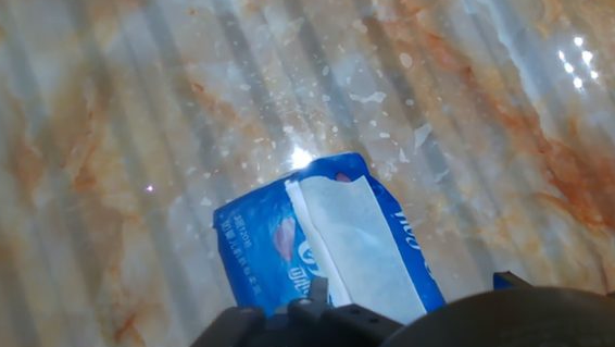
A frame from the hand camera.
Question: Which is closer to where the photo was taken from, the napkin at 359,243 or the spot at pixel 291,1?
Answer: The napkin at 359,243, by the look of it.

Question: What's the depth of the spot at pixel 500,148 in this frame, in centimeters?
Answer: Around 32.4 cm.

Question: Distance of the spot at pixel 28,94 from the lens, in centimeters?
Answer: About 32.4 cm.

